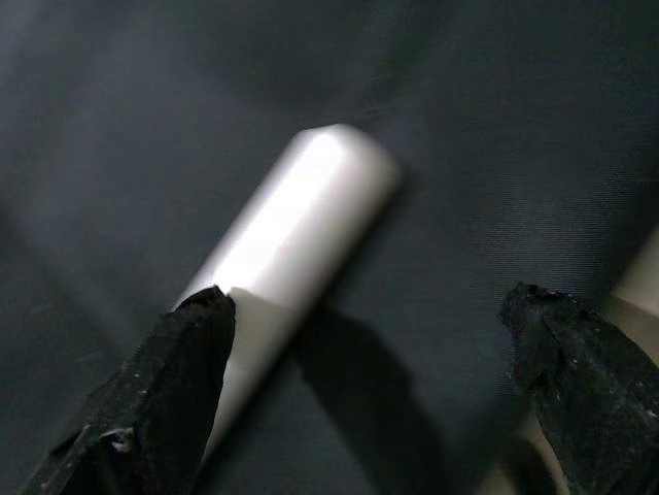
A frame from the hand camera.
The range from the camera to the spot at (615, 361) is 7.1 centimetres.
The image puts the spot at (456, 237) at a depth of 12.4 centimetres.
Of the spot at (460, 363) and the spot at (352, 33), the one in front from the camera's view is the spot at (460, 363).
